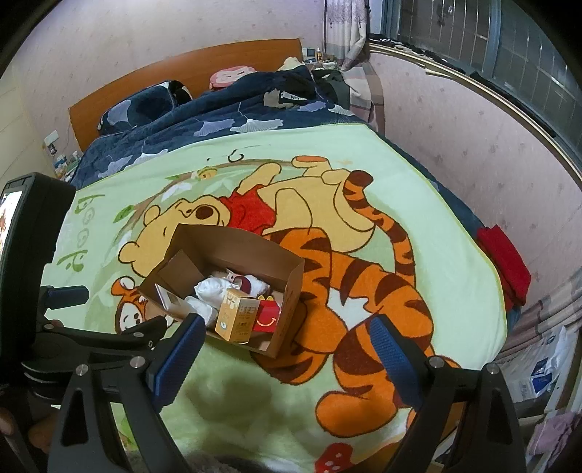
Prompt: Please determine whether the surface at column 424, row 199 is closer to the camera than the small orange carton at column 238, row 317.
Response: no

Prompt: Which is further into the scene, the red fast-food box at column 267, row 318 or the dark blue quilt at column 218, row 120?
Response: the dark blue quilt

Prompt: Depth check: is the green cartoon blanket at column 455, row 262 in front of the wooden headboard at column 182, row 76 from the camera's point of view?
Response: yes

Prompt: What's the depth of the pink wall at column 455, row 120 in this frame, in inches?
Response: 30.3 inches

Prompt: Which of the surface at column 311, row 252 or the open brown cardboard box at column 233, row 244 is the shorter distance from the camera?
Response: the open brown cardboard box at column 233, row 244

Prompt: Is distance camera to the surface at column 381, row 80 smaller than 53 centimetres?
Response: no

